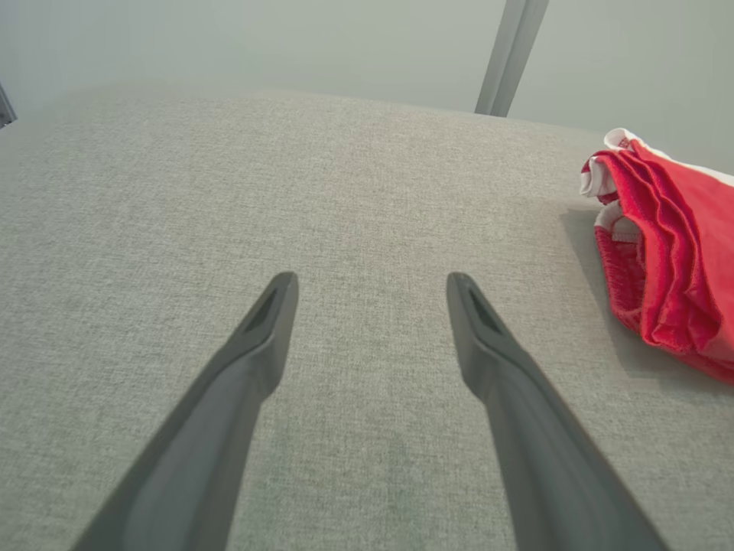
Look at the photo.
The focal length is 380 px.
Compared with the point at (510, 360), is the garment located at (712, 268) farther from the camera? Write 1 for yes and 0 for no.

1

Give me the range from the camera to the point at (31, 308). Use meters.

I'd estimate 0.167 meters.

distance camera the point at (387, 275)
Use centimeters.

Somewhere near 20.3 centimeters.

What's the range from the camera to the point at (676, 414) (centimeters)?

16.9 centimeters or so.

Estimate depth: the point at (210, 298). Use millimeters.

Roughly 181 millimeters.

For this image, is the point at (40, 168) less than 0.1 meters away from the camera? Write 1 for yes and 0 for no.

0

